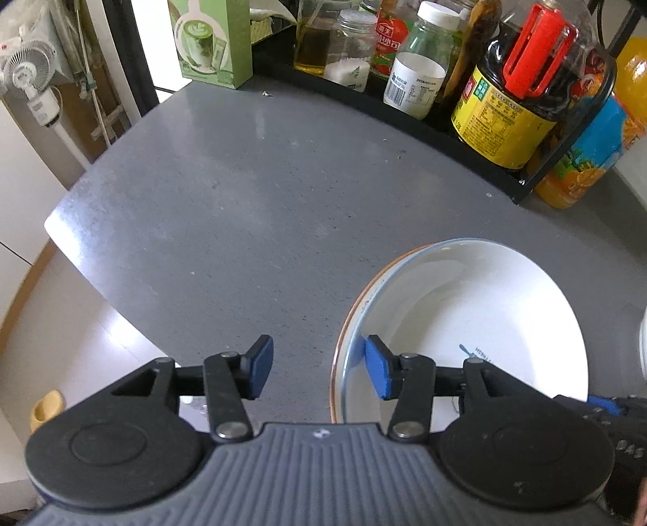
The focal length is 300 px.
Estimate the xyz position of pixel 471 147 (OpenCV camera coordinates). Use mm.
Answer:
(157, -127, 264)

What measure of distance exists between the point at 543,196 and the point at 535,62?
0.182m

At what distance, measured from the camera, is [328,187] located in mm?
259

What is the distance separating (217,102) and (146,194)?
141 millimetres

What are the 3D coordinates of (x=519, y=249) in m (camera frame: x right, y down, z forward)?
(0.203, -0.021, 0.257)

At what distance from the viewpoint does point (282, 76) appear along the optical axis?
1.025 ft

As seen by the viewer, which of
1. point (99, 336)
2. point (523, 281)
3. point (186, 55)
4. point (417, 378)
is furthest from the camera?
point (99, 336)

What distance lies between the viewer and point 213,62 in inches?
10.86

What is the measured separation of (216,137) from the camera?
273 millimetres

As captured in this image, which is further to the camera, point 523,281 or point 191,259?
point 191,259

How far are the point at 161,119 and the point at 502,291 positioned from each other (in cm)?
37.9

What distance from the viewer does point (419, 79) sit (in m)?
0.247

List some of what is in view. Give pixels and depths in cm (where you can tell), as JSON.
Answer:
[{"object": "white plate", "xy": [477, 316], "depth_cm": 18.8}, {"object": "orange juice bottle", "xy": [582, 162]}, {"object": "green carton", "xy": [210, 41], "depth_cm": 24.7}]

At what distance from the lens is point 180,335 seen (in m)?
0.199

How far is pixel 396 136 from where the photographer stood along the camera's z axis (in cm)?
29.5

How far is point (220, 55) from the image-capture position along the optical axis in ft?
0.868

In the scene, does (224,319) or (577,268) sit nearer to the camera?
(224,319)

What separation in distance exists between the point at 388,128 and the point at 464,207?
0.119 m
